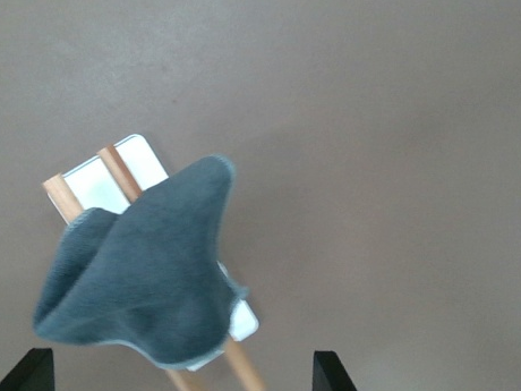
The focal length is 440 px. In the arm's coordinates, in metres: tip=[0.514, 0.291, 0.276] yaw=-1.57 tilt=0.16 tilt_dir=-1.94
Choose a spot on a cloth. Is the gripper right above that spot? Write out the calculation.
Cloth: pixel (137, 279)
Where the gripper would land: (168, 257)
Offset right in the image ≈ -0.021 m
Offset up in the image ≈ -0.012 m
Image right, in the arm's axes = (cos(yaw), sin(yaw)) = (cos(-1.57), sin(-1.57)) = (0.001, -1.000)
Image up, in the arm's axes = (-sin(yaw), cos(yaw)) = (1.000, 0.001)
Move = offset right × image right + offset up × image up = -0.021 × (0.001, -1.000) + (-0.012) × (1.000, 0.001) = (-0.012, 0.021) m
Target = tip + move = (0.514, 0.291) + (-0.012, 0.021) = (0.502, 0.312) m
Distance to move = √((-0.012)² + 0.021²) = 0.024 m
Lined up (within 0.02 m)? 0.024 ≥ 0.02, so no
